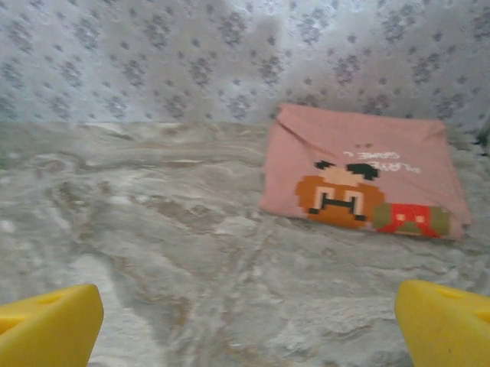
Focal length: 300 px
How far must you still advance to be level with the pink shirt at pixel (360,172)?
0.283 m from the fingertips.
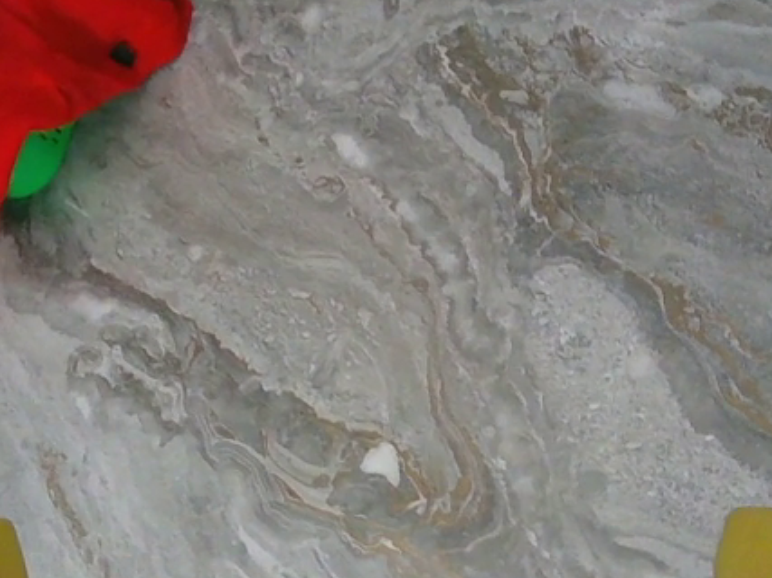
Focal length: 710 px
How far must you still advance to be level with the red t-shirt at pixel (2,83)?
0.352 m from the fingertips.
